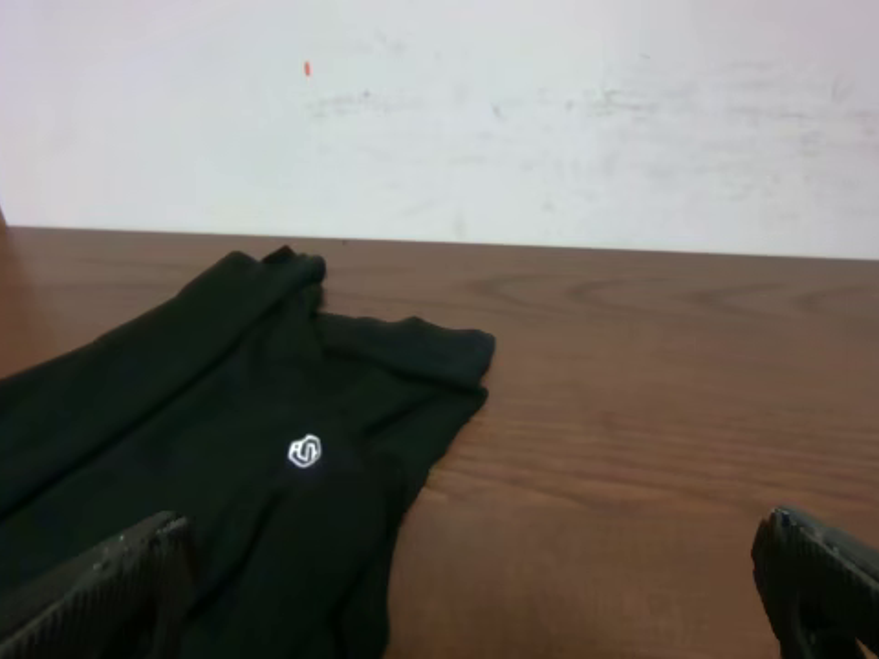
Distance from the claw tips to the white round logo is estimated at 0.23 metres.
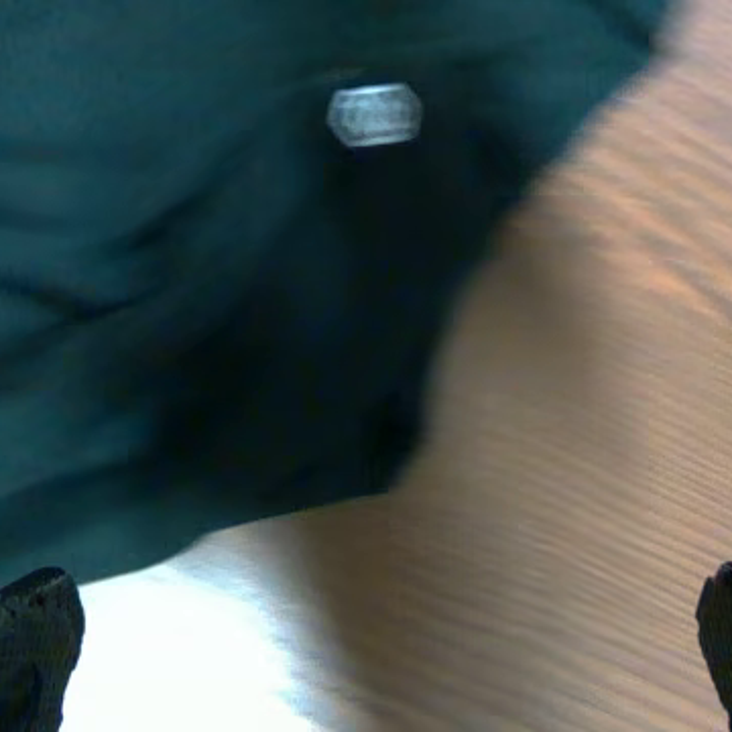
Distance from the claw tips to the navy garment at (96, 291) is estimated at 0.15 metres.
